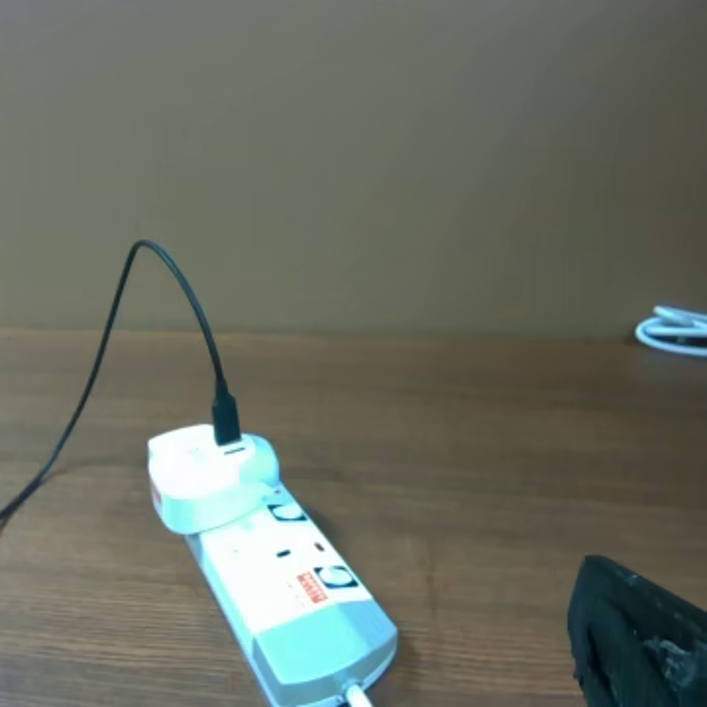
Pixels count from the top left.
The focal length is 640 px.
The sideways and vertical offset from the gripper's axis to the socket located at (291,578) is 1.2cm right and 15.9cm down.
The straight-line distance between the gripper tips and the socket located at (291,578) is 23.0cm.
